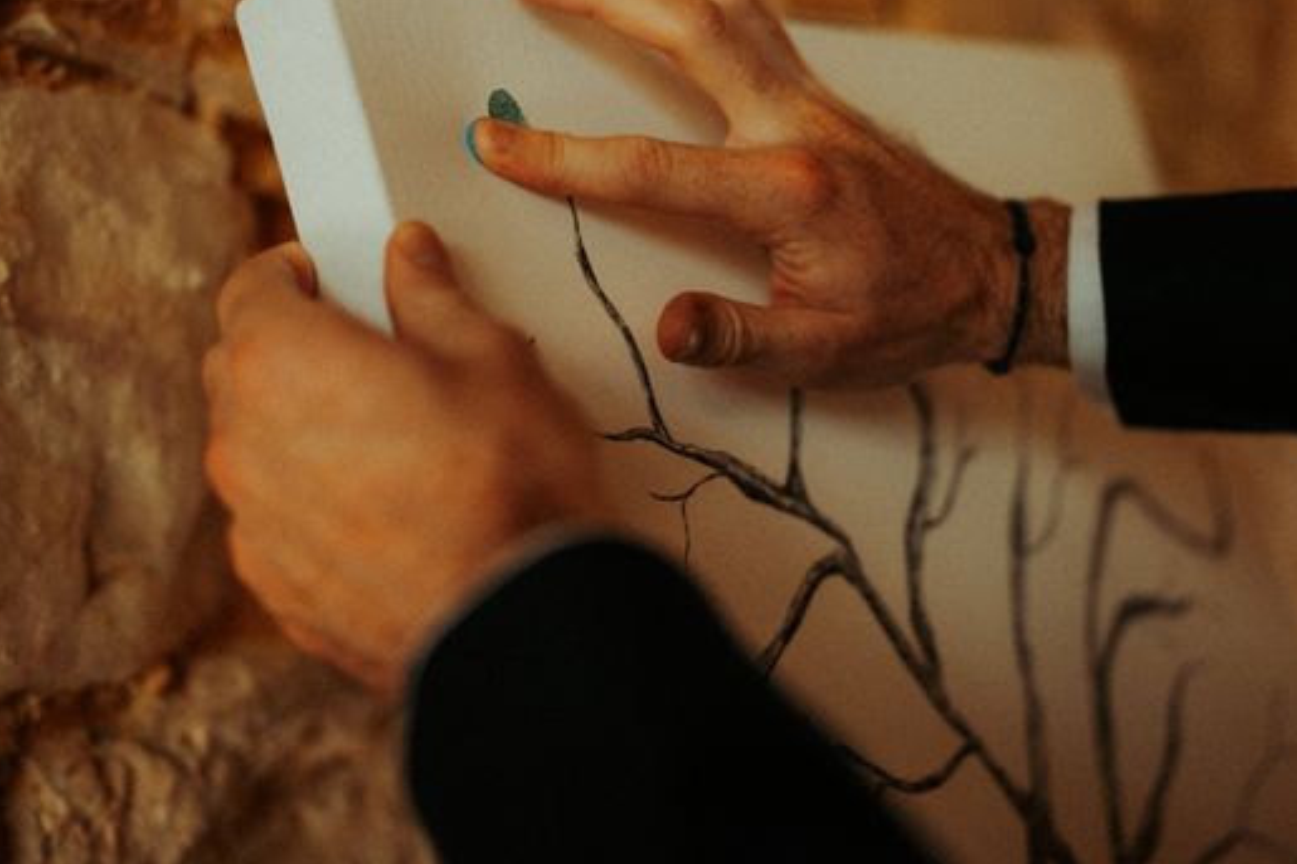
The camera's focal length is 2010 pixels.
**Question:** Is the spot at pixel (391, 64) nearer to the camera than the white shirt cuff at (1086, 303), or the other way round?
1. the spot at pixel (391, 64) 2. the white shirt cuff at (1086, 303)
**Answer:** 1

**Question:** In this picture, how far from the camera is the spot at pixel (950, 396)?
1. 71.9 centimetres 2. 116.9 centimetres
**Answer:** 1

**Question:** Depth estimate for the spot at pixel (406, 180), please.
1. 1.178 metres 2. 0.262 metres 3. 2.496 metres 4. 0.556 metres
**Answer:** 4

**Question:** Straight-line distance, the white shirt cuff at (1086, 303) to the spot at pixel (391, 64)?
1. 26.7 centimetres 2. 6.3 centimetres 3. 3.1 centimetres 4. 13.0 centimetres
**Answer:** 1

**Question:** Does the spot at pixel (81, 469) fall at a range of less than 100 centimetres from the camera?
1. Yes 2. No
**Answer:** 1

